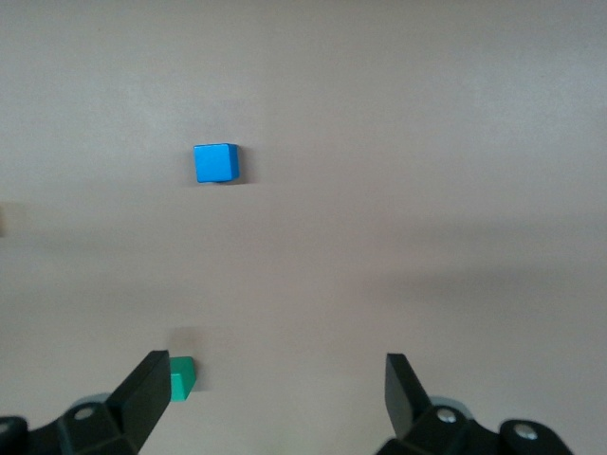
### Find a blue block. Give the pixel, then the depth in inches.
(216, 162), 19 in

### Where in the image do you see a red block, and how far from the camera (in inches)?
Not in the image

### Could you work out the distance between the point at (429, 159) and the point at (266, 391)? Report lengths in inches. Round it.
18

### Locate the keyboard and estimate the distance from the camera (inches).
Keyboard not visible

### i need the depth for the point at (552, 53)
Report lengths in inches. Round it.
19

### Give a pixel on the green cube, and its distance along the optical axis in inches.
(182, 377), 22 in

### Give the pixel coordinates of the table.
(428, 143)

